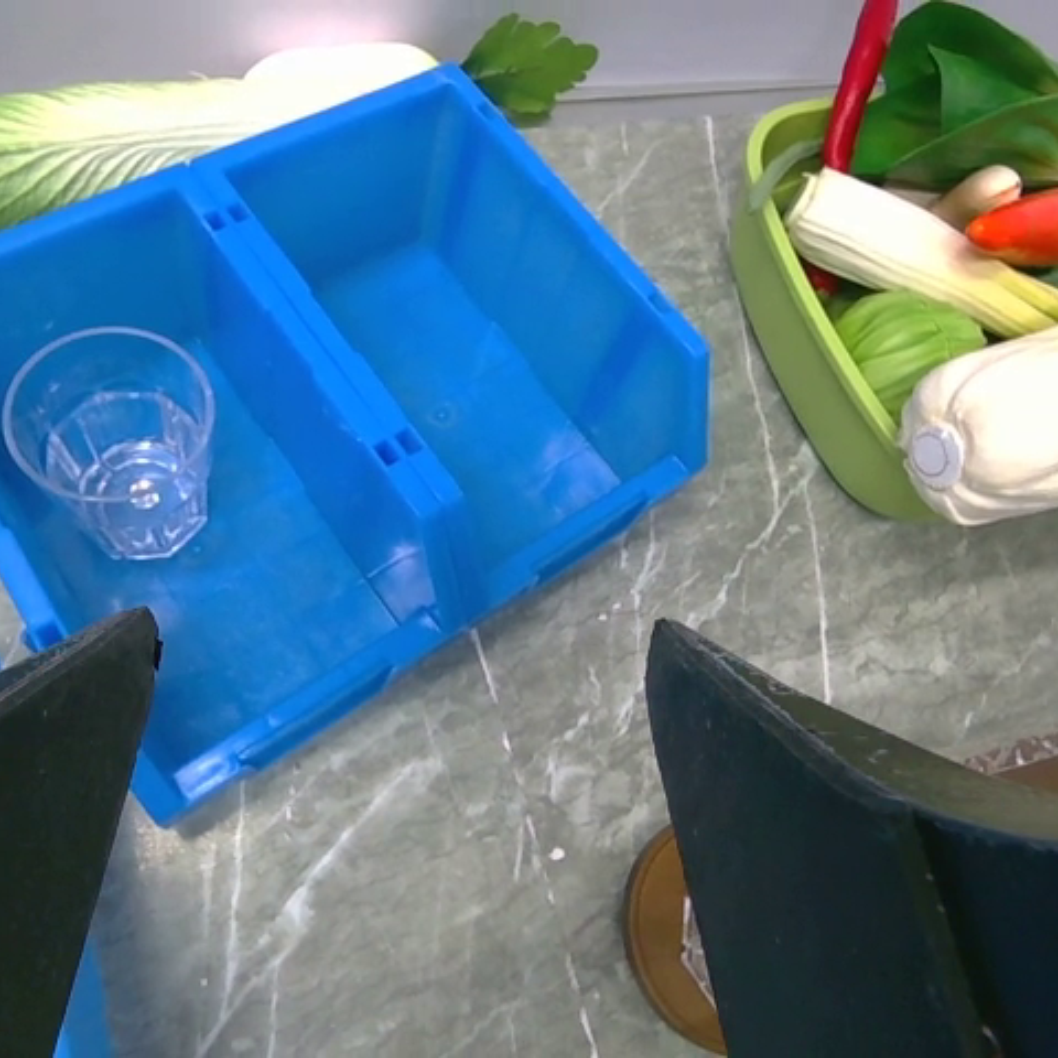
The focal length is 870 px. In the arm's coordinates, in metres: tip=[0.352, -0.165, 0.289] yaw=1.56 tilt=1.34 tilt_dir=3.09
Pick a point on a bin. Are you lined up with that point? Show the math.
Bin: at (569, 287)
Where the gripper would land, going straight down: (322, 832)
Gap right in the picture: about 0.103 m
Gap up in the picture: about 0.256 m
Picture right, in the arm's axes = (cos(yaw), sin(yaw)) = (cos(1.56), sin(1.56)) = (0.011, 1.000)
Picture up, in the arm's axes = (-sin(yaw), cos(yaw)) = (-1.000, 0.011)
Move = gap right * picture right + gap up * picture up = 0.103 * (0.011, 1.000) + 0.256 * (-1.000, 0.011) = (-0.255, 0.106) m
Goal = tip + move = (0.352, -0.165) + (-0.255, 0.106) = (0.097, -0.059) m
Distance to move = sqrt((-0.255)^2 + 0.106^2) = 0.276 m
Lined up (within 0.02 m)? 0.276 >= 0.02, so no
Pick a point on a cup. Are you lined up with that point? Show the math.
Cup: at (111, 435)
Where the gripper would land, going straight down: (322, 832)
Gap right in the picture: about -0.115 m
Gap up in the picture: about 0.173 m
Picture right, in the arm's axes = (cos(yaw), sin(yaw)) = (cos(1.56), sin(1.56)) = (0.011, 1.000)
Picture up, in the arm's axes = (-sin(yaw), cos(yaw)) = (-1.000, 0.011)
Move = gap right * picture right + gap up * picture up = -0.115 * (0.011, 1.000) + 0.173 * (-1.000, 0.011) = (-0.174, -0.113) m
Goal = tip + move = (0.352, -0.165) + (-0.174, -0.113) = (0.178, -0.278) m
Distance to move = sqrt((-0.174)^2 + (-0.113)^2) = 0.207 m
Lined up (within 0.02 m)? 0.207 >= 0.02, so no
